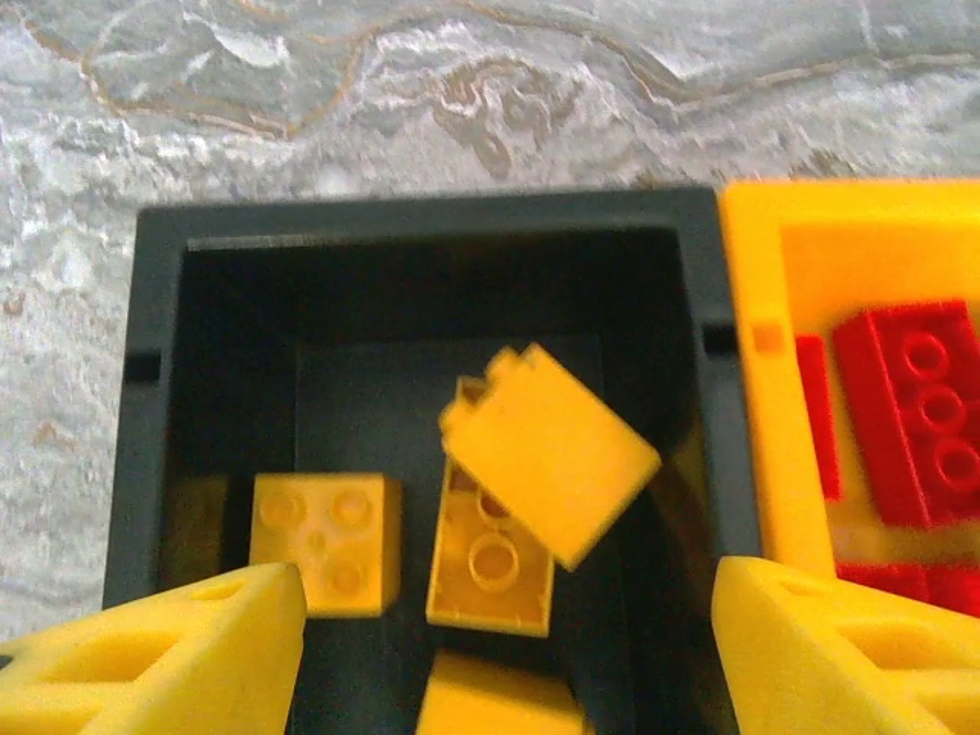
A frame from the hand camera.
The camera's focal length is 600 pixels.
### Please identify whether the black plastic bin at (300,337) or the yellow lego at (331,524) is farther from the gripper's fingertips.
black plastic bin

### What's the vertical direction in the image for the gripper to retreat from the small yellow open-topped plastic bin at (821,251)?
down

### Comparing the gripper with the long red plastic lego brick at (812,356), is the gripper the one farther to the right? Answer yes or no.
no

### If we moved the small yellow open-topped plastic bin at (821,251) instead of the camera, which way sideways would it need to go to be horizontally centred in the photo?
left

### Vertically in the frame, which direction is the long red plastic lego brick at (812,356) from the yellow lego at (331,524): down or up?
up

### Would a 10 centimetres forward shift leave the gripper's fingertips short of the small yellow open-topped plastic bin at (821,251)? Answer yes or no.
no

